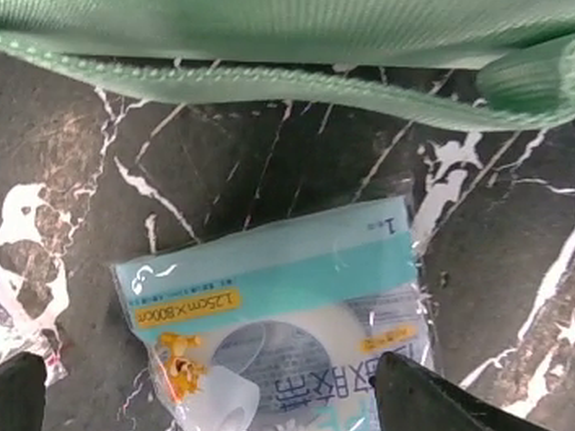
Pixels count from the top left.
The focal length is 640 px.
point x=67, y=324 z distance from camera:
17 cm
point x=61, y=376–point x=362, y=200 distance:
10 cm
point x=495, y=298 distance from viewpoint:
17 cm
point x=277, y=317–point x=495, y=298 distance:
6 cm
point x=421, y=65 distance to camera:
15 cm
point x=500, y=352 z distance from camera:
17 cm
